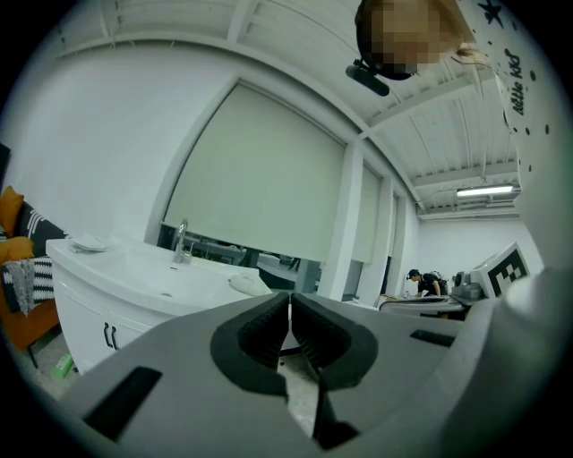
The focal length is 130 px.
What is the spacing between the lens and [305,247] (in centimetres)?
129.1

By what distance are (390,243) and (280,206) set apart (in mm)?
2378

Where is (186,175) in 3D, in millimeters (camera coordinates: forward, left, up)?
(823, 741, 391)

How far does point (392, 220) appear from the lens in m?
2.297

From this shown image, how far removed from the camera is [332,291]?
1.267m

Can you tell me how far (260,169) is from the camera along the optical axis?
107.9 centimetres

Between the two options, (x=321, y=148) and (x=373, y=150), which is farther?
(x=373, y=150)

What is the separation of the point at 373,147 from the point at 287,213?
1.754 m

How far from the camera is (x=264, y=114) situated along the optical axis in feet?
3.537

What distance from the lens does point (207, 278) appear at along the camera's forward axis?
0.626 metres

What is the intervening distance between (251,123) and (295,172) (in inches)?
24.29

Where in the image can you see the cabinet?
(108, 296)

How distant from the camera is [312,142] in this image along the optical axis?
52.30 inches

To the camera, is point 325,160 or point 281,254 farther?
point 325,160

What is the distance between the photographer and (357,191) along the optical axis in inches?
57.20

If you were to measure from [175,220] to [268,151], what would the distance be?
939 millimetres

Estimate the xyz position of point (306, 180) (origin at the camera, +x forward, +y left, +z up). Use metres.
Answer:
(1.291, -0.186, 0.483)

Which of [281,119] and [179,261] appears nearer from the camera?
[179,261]
